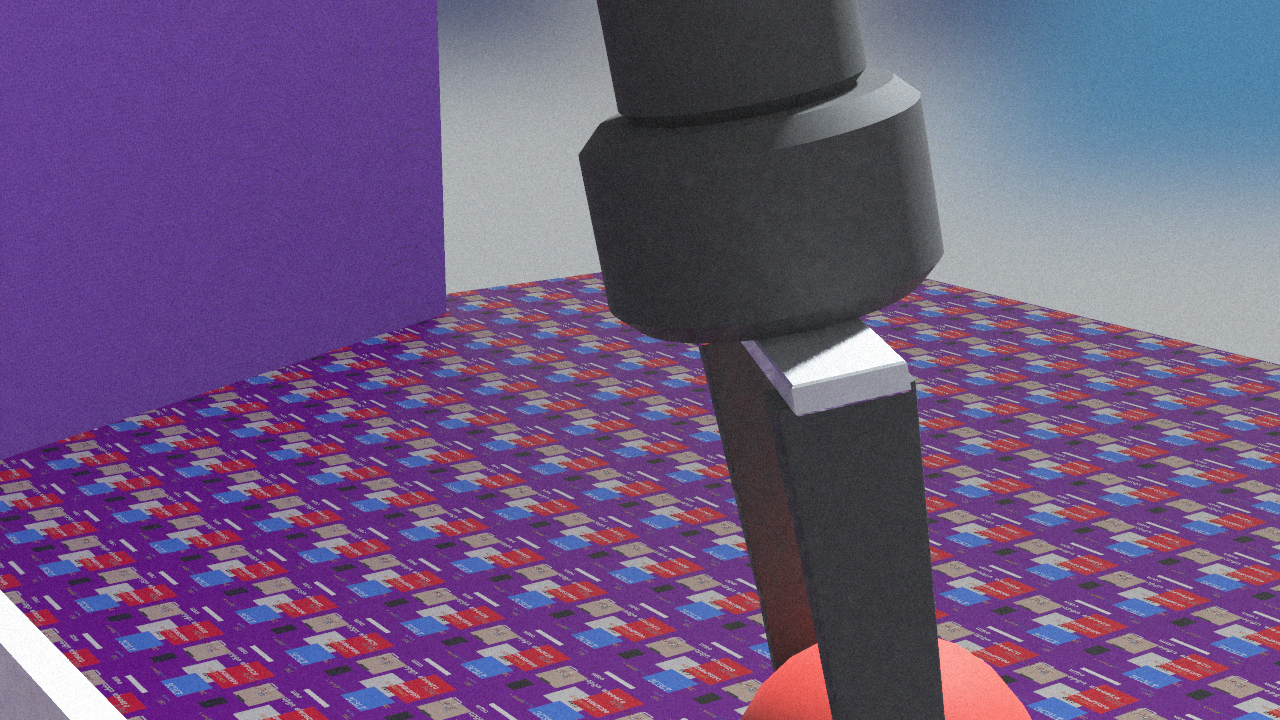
How far back from the lens is point <840, 633>? Report lengths in inches.

Roughly 14.4 in

how far is it point <840, 633> to point <639, 65>
Report lengths in inches.

Roughly 4.6 in

Quick one: depth of point <639, 65>? Report lengths in inches.

Roughly 14.6 in

